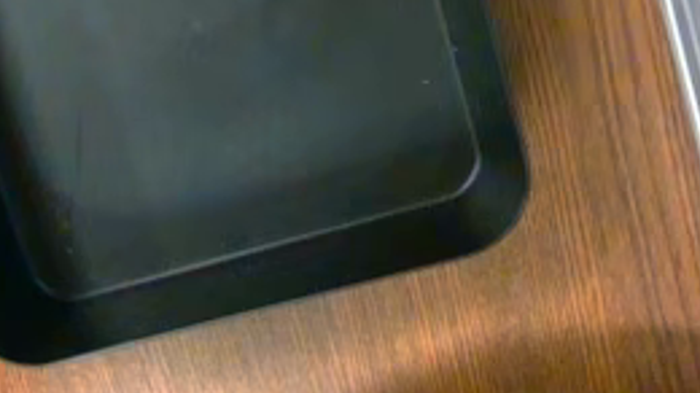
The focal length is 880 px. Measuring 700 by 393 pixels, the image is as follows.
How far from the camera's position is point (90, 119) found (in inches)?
12.03

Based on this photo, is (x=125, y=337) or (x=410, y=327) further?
(x=410, y=327)

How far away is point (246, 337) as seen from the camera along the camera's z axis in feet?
1.058

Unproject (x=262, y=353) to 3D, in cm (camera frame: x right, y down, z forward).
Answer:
(-3.3, 5.8, 32.4)

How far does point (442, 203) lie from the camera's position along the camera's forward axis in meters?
0.308

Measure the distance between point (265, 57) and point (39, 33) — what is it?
80 mm

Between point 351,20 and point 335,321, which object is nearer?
point 351,20

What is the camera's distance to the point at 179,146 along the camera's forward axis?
0.307m

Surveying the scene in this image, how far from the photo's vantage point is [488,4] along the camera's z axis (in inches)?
11.56

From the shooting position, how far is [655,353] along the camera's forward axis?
320 millimetres

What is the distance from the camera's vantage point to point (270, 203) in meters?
0.310

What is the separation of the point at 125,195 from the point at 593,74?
169 millimetres

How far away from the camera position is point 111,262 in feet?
1.035

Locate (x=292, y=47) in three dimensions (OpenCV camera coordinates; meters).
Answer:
(-0.020, -0.052, 0.299)

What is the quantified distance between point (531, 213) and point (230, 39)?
0.122 m

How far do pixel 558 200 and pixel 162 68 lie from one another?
0.146m

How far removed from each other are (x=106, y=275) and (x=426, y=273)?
0.116 metres

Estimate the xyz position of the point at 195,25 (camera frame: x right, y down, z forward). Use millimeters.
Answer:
(-54, -59, 298)

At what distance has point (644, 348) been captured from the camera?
32.0cm

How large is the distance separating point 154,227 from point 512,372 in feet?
0.459
